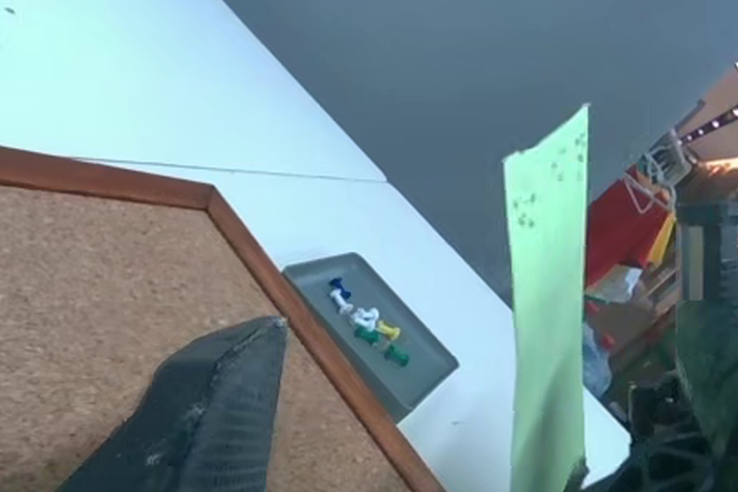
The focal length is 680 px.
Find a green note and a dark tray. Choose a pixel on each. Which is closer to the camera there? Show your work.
Green note: pixel (545, 176), depth: about 10.1 cm
Dark tray: pixel (400, 389), depth: about 33.6 cm
Comparison: 10.1 < 33.6
Answer: green note
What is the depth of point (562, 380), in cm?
11.2
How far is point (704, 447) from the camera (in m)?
0.106
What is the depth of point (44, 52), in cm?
32.8
